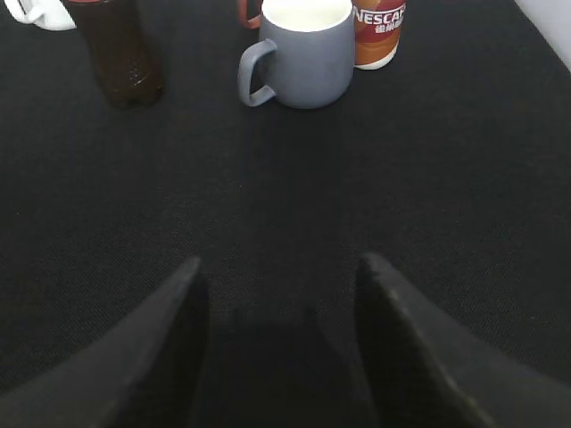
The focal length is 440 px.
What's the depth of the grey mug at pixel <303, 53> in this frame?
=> 13.5 in
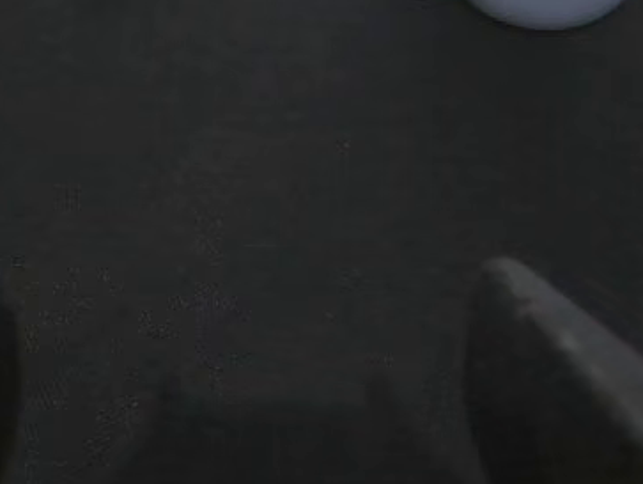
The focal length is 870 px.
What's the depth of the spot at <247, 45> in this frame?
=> 14.2 in
